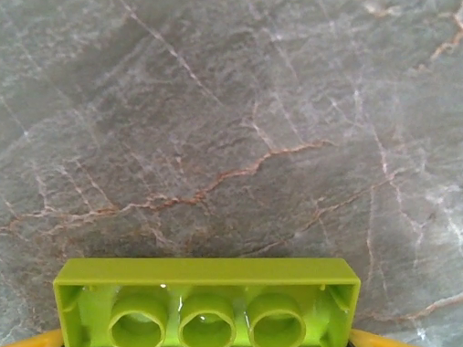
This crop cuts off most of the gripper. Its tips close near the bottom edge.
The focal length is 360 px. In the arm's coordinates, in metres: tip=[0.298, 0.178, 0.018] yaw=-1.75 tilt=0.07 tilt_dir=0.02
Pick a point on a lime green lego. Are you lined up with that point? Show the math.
Lime green lego: pixel (152, 324)
Where the gripper would land: (208, 345)
Gap right in the image ≈ -0.013 m
Gap up in the image ≈ 0.012 m
Image right, in the arm's axes = (cos(yaw), sin(yaw)) = (cos(-1.75), sin(-1.75)) = (-0.178, -0.984)
Image up, in the arm's axes = (-sin(yaw), cos(yaw)) = (0.984, -0.178)
Move = gap right × image right + gap up × image up = -0.013 × (-0.178, -0.984) + 0.012 × (0.984, -0.178) = (0.014, 0.011) m
Goal = tip + move = (0.298, 0.178) + (0.014, 0.011) = (0.312, 0.189) m
Length of the move = √(0.014² + 0.011²) = 0.018 m
Lined up (within 0.02 m)? 0.018 < 0.02, so yes
